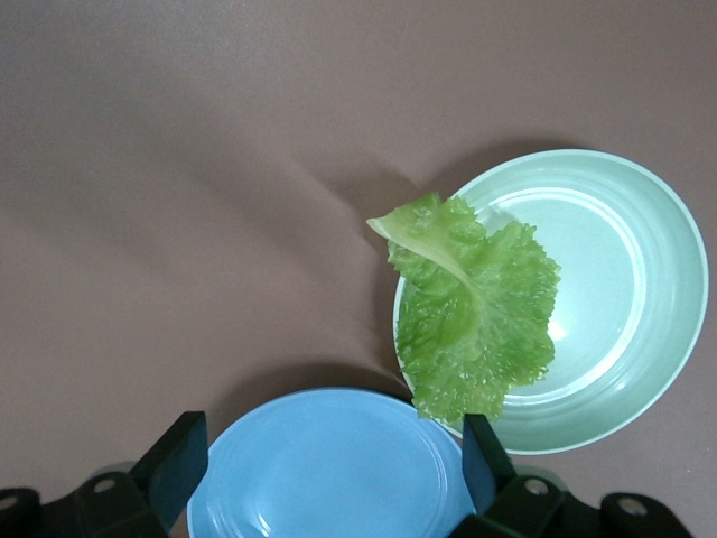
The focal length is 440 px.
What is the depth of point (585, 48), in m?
0.257
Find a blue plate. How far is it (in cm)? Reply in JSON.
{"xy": [322, 462], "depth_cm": 29.5}
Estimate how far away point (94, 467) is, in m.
0.299
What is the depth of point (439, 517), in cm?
31.0
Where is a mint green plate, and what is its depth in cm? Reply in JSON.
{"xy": [623, 238], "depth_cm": 27.9}
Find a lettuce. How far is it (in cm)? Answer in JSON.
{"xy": [474, 341], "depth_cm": 24.7}
